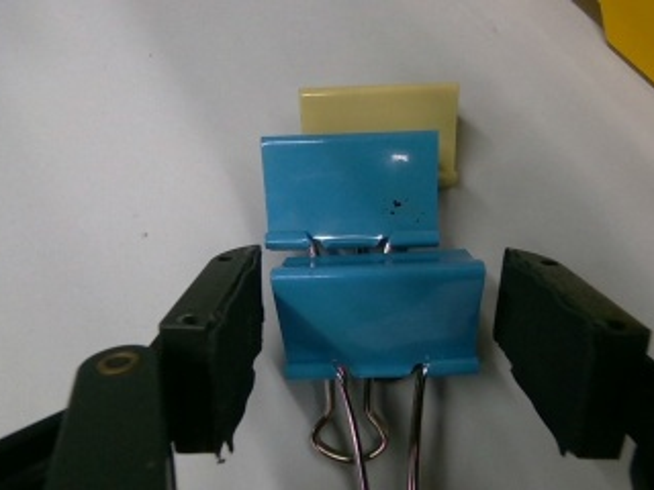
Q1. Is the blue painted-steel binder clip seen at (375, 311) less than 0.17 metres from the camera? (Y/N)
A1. Y

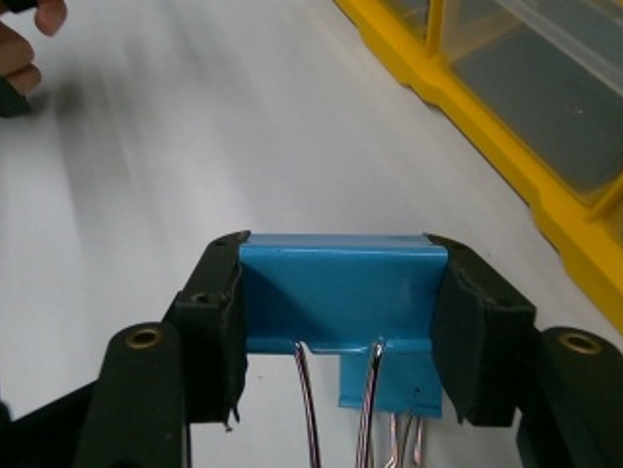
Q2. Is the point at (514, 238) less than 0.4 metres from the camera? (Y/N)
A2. Y

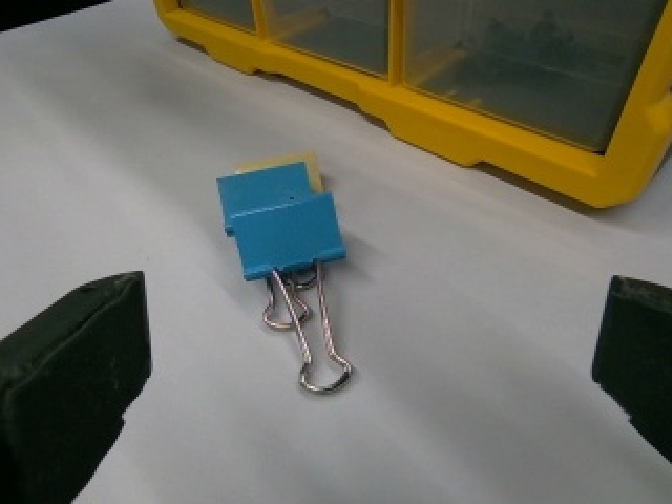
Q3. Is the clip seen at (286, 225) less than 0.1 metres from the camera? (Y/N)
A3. N

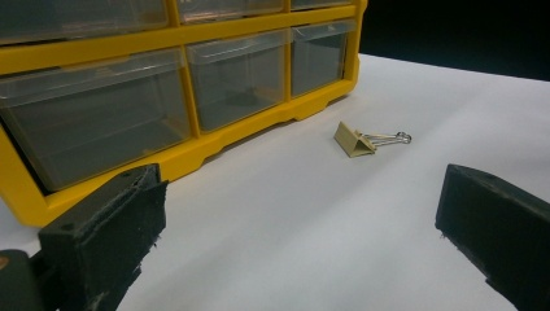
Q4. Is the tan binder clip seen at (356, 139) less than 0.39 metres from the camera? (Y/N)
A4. Y

